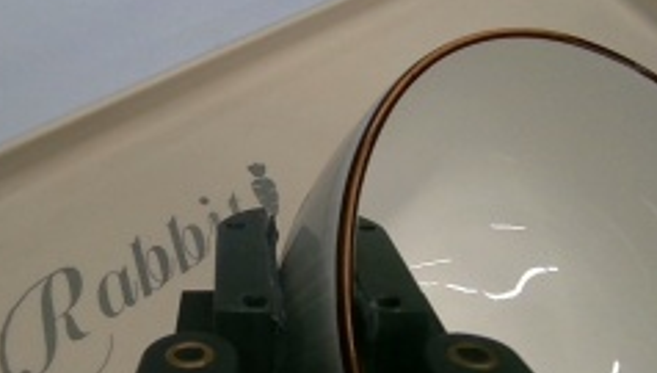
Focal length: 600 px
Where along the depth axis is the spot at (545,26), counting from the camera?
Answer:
Around 31.2 centimetres.
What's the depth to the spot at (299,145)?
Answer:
About 21.5 centimetres from the camera.
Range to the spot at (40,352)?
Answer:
About 14.4 centimetres from the camera.
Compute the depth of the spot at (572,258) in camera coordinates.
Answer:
About 13.2 centimetres.
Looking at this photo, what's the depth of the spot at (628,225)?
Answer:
It's roughly 12.7 centimetres from the lens.
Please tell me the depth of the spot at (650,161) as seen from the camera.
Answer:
Roughly 12.1 centimetres.
